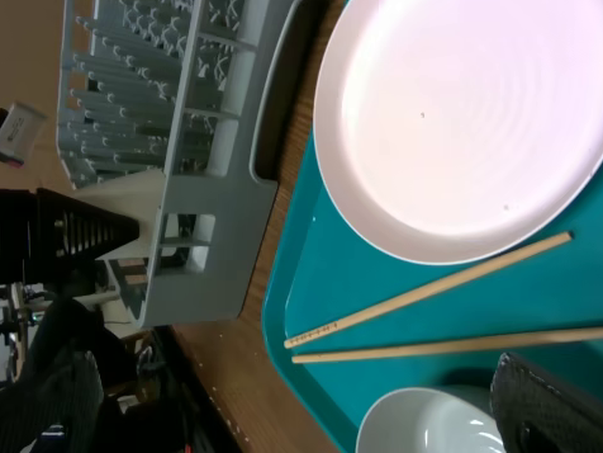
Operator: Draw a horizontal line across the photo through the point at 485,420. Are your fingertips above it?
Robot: yes
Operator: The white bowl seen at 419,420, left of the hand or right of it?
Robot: right
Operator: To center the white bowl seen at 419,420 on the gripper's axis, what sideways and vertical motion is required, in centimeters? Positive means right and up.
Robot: [7.2, -13.0]
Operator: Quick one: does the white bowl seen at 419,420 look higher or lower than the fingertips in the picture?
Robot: lower
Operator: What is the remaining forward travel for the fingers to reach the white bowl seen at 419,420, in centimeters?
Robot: 9.5
